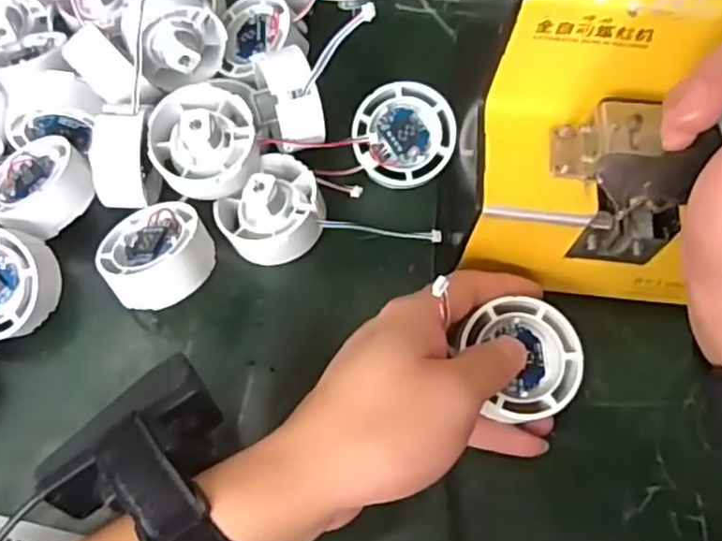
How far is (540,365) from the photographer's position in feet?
1.00

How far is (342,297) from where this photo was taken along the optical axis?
356mm

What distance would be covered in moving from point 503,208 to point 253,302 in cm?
13.8

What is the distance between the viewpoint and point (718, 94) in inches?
8.59

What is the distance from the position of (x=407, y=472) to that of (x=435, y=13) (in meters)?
0.31

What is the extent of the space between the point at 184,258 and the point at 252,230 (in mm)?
47

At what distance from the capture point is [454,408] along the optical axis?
9.85 inches

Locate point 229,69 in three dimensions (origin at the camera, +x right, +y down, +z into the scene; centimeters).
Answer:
(-7.7, -11.7, 38.5)

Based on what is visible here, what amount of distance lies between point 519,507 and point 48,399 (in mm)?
231

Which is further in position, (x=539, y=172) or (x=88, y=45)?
(x=88, y=45)

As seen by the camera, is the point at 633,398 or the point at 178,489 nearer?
the point at 178,489

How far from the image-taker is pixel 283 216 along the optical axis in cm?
34.3

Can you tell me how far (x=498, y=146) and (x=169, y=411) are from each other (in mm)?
177

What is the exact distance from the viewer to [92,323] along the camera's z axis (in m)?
0.34

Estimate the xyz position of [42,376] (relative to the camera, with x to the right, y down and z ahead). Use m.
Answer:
(-0.161, 0.053, 0.328)

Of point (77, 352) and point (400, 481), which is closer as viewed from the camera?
point (400, 481)

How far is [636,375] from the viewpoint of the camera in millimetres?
340

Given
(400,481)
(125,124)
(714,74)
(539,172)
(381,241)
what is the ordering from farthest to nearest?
(381,241) > (125,124) > (539,172) > (400,481) > (714,74)

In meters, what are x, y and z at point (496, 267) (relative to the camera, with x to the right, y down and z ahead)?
(0.066, -0.002, 0.336)

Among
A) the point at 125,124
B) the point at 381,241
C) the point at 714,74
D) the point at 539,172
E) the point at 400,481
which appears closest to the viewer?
the point at 714,74

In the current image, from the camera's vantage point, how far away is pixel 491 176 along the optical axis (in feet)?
0.96

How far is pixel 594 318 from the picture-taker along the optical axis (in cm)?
34.9

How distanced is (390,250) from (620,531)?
170 mm
